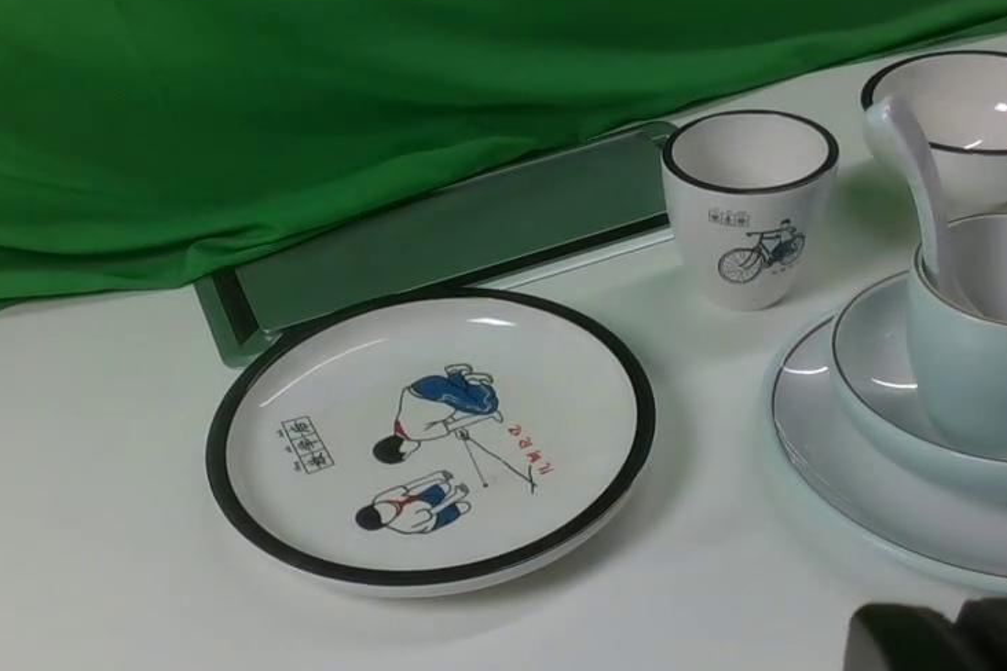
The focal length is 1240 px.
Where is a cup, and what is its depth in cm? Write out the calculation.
Pixel: (751, 160)
Edge pixels: (751, 110), (751, 310)
Span in pixels = 310 - 110 = 200 px
Real span ≈ 9.3 cm
Distance = focal length × real span / span in pixels = 1240 × 9.3 / 200 = 57.7 cm
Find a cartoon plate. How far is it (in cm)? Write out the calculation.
Pixel: (434, 431)
Edge pixels: (209, 475), (653, 413)
Span in pixels = √((653 - 209)² + (475 - 413)²) = 448 px
Real span ≈ 18.4 cm
Distance = focal length × real span / span in pixels = 1240 × 18.4 / 448 = 50.9 cm
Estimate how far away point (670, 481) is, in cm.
51.2
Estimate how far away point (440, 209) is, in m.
0.694
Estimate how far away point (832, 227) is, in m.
0.646
